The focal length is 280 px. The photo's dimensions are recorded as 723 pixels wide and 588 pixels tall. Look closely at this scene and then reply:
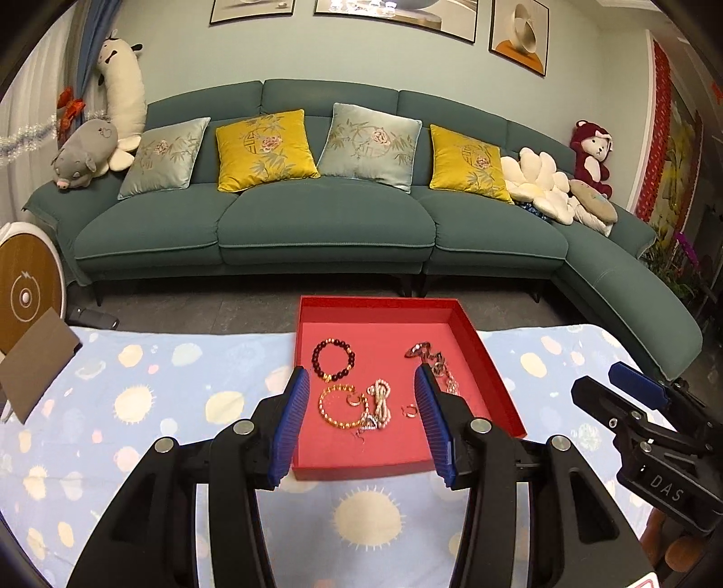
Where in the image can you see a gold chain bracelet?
(338, 405)

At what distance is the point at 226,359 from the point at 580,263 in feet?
4.22

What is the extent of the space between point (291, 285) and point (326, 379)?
868mm

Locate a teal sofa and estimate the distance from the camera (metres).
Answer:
[316, 217], 0.825 metres

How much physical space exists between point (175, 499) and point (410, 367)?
0.34 m

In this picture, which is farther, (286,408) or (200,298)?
(200,298)

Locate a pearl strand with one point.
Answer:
(381, 398)

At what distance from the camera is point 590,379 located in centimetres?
11.5

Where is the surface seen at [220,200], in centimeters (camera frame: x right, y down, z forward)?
(-51.1, -37.1, 86.3)

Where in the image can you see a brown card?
(36,358)

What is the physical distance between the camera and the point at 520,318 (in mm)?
1135

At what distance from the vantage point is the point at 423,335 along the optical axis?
0.42 metres

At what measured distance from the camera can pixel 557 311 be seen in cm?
121.2

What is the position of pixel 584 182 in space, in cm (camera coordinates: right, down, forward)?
(158.1, -87.2, 138.9)

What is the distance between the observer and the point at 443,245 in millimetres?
903

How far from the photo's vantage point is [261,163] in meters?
0.97

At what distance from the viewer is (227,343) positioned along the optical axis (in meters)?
0.36

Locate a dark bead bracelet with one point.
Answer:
(335, 361)

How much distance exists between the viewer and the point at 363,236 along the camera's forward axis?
84.0 cm

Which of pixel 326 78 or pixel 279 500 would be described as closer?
pixel 279 500

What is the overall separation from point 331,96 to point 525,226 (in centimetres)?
109.7

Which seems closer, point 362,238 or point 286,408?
point 286,408

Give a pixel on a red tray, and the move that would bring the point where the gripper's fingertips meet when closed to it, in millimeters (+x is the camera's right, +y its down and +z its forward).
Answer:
(499, 385), offset (165, 62, 169)
